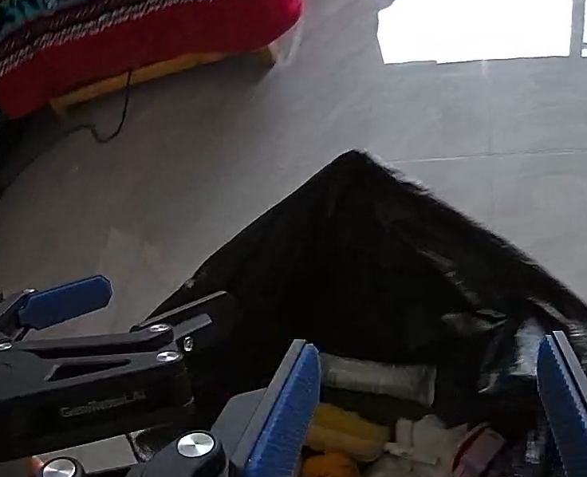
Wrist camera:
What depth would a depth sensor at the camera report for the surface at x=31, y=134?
132.3 centimeters.

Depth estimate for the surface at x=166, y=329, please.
17.0 centimeters.

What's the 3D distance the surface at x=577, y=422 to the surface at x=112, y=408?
12.3 centimeters.

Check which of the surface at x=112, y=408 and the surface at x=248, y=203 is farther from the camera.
The surface at x=248, y=203.

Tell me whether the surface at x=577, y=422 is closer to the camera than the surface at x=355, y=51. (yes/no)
Yes.

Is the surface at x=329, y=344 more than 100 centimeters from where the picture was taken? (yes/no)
No.

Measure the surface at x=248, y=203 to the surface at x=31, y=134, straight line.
93.2 centimeters.

